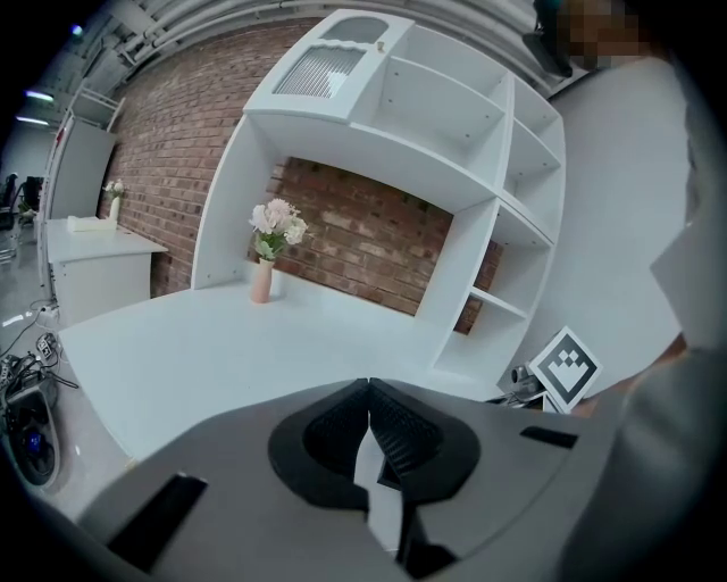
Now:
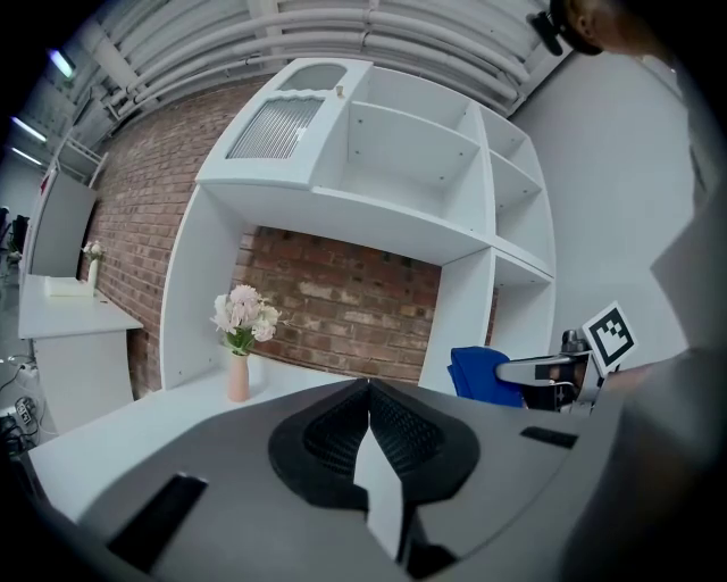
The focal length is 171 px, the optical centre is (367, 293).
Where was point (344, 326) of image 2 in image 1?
[358, 255]
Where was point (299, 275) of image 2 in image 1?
[323, 205]
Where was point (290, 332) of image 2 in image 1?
[309, 255]
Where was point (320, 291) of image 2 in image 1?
[341, 221]
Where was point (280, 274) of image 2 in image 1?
[305, 202]
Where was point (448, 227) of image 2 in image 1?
[460, 172]
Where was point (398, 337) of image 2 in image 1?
[404, 272]
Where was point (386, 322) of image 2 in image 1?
[396, 257]
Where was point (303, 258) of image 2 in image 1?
[329, 190]
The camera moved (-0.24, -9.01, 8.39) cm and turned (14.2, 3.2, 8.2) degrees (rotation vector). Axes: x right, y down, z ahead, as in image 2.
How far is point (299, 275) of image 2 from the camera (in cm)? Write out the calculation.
Match in image 1: (323, 205)
Lens distortion: too large to triangulate
Estimated depth ≈ 58.5 cm
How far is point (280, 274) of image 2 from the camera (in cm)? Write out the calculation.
Match in image 1: (305, 202)
Lens distortion: too large to triangulate
Estimated depth ≈ 57.7 cm
